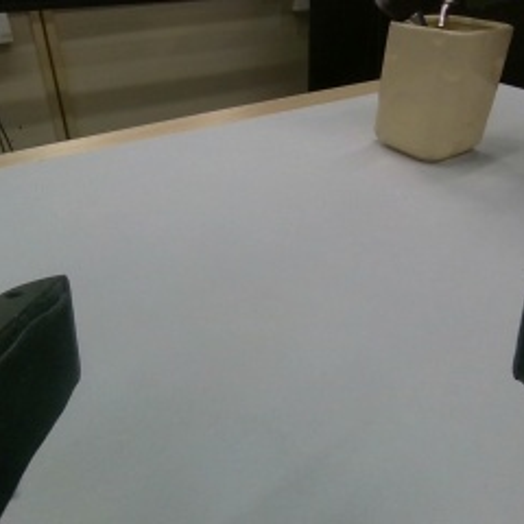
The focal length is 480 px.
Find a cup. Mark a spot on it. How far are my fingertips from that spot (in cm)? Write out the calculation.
Where the fingertips would meet: pixel (289, 294), depth ≈ 11.4 cm
Cup: pixel (444, 62), depth ≈ 37.5 cm
Ahead = object depth − fingertip depth = 37.5 − 11.4 = 26.1 cm
Right of the fingertips ≈ 14.5 cm
Down from the fingertips ≈ -16.7 cm
Total distance = √(ahead² + right² + down²) = √(26.1² + 14.5² + (-16.7)²) = 34.2 cm
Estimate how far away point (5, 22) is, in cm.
124.6
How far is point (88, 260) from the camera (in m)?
0.301
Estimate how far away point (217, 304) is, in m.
0.266
